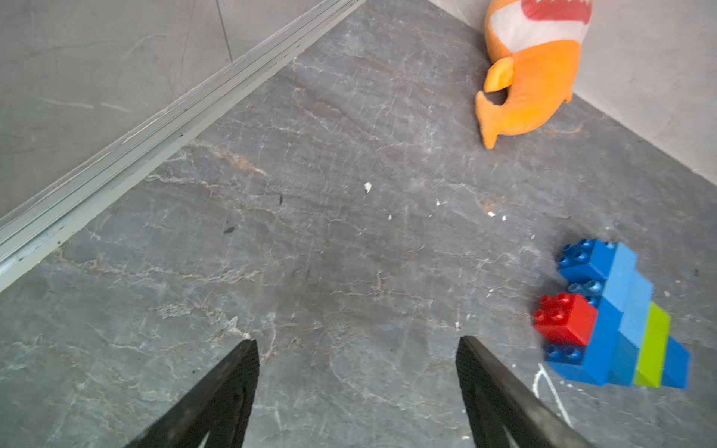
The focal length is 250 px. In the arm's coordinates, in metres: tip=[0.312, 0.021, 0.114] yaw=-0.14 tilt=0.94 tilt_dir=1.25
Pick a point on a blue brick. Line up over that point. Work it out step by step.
Blue brick: at (586, 260)
Where the gripper would land: (325, 349)
Offset right in the picture ≈ 0.228 m
Offset up in the picture ≈ 0.066 m
Picture right, in the arm's axes = (cos(yaw), sin(yaw)) = (cos(-0.14), sin(-0.14)) = (0.990, -0.140)
Picture up, in the arm's axes = (-sin(yaw), cos(yaw)) = (0.140, 0.990)
Move = offset right * picture right + offset up * picture up = 0.228 * (0.990, -0.140) + 0.066 * (0.140, 0.990) = (0.235, 0.033) m
Goal = tip + move = (0.312, 0.021) + (0.235, 0.033) = (0.547, 0.054) m
Length of the move = sqrt(0.235^2 + 0.033^2) = 0.237 m
Lined up already (within 0.02 m)? 0.237 >= 0.02, so no
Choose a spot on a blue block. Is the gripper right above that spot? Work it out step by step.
Blue block: at (581, 364)
Where the gripper would land: (325, 349)
Offset right in the picture ≈ 0.192 m
Offset up in the picture ≈ -0.011 m
Picture right, in the arm's axes = (cos(yaw), sin(yaw)) = (cos(-0.14), sin(-0.14)) = (0.990, -0.140)
Picture up, in the arm's axes = (-sin(yaw), cos(yaw)) = (0.140, 0.990)
Move = offset right * picture right + offset up * picture up = 0.192 * (0.990, -0.140) + (-0.011) * (0.140, 0.990) = (0.189, -0.038) m
Goal = tip + move = (0.312, 0.021) + (0.189, -0.038) = (0.501, -0.017) m
Length of the move = sqrt(0.189^2 + (-0.038)^2) = 0.193 m
Lined up (within 0.02 m)? 0.193 >= 0.02, so no
